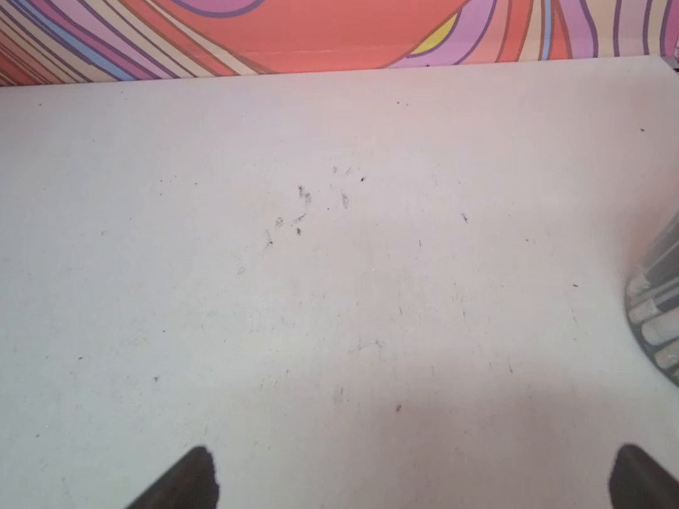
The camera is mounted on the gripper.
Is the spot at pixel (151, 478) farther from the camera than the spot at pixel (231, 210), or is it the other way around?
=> The spot at pixel (231, 210)
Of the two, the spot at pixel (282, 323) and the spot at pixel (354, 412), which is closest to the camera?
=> The spot at pixel (354, 412)
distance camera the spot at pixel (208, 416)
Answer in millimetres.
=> Approx. 190 mm
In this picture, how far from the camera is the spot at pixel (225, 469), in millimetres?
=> Approx. 175 mm
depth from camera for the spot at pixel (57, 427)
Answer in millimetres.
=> Approx. 198 mm
